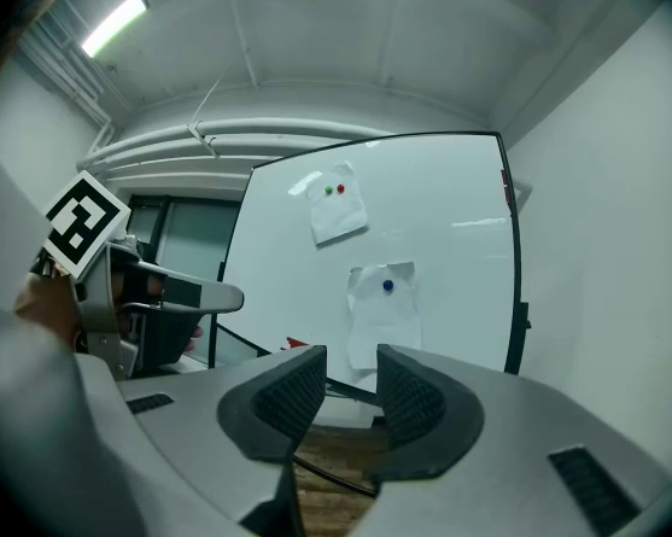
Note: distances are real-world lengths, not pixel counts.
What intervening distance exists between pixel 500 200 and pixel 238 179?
2.008 meters

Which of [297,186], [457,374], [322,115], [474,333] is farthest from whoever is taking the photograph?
[322,115]

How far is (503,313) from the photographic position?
1.140 ft

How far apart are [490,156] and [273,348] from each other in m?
1.017

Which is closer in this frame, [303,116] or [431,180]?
[431,180]

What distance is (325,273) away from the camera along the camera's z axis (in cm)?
60.7

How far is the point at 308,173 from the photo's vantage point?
737 mm

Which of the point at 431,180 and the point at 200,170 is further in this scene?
the point at 200,170

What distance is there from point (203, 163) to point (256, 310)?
5.800ft

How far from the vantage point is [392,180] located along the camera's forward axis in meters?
0.552

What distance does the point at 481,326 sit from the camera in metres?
0.370

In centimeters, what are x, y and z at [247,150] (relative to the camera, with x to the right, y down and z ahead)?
(-73.3, -93.3, 124.1)

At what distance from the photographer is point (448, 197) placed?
459mm

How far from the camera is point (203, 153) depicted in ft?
4.312

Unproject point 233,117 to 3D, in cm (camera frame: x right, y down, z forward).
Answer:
(-122.8, -168.5, 157.2)

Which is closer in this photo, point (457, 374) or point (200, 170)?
point (457, 374)

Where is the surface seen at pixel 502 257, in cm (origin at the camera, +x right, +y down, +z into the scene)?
(43.7, -2.1, 36.8)

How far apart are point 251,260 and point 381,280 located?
588mm

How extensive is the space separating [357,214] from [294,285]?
334mm

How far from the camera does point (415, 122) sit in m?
1.460

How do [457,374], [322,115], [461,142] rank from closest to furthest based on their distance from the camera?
[457,374] < [461,142] < [322,115]

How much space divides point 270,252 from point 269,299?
192mm

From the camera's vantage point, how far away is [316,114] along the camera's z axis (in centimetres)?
151.9
